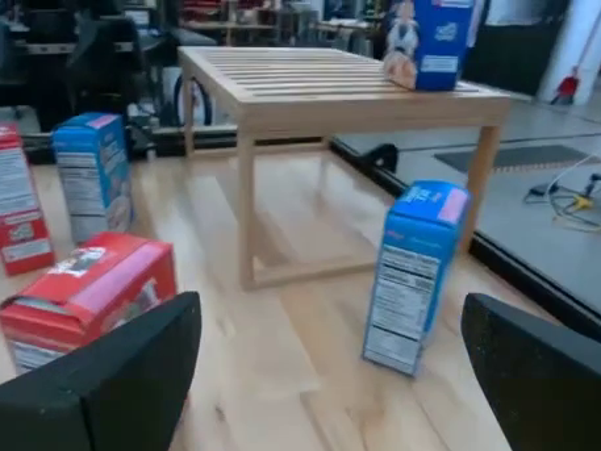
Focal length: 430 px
The depth at the blue cereal box located at (425, 217) is 10 inches.
Along its longest axis, the blue cereal box located at (425, 217) measures 5 inches.
